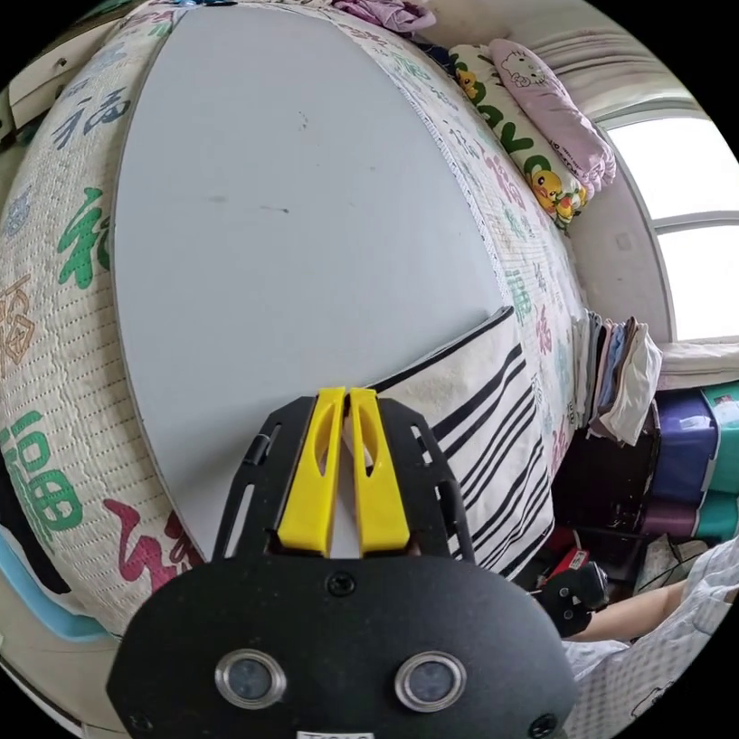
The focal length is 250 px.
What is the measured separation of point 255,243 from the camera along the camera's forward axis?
0.520ft

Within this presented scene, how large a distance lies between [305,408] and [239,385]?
2.70 inches

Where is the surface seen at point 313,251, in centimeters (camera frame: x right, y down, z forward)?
(-4.2, -9.2, 18.3)

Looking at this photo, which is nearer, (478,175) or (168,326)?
(168,326)

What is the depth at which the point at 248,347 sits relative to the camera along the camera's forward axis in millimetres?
151

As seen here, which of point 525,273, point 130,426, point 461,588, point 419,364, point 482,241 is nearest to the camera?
point 461,588

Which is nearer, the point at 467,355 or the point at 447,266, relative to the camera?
the point at 467,355

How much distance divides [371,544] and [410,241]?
26.7 centimetres

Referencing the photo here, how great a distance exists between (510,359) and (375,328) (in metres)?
0.18

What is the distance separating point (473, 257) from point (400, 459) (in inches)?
13.18

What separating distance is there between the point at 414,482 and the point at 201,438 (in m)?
0.13

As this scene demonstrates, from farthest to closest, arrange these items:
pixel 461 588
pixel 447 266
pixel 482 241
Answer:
1. pixel 482 241
2. pixel 447 266
3. pixel 461 588

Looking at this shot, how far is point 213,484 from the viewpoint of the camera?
12.8cm

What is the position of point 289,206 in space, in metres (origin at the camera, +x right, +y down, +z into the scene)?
(-0.061, -0.132, 0.175)

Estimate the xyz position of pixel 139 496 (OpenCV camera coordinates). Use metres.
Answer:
(-0.144, 0.078, 0.105)

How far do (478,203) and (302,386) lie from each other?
45.8 cm

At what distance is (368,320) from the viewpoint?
0.20 meters

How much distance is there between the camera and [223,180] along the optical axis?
14.6 cm

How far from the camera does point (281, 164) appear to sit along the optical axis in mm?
174

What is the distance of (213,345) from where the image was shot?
0.457ft

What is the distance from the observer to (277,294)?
0.17 m

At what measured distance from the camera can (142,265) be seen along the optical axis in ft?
0.38
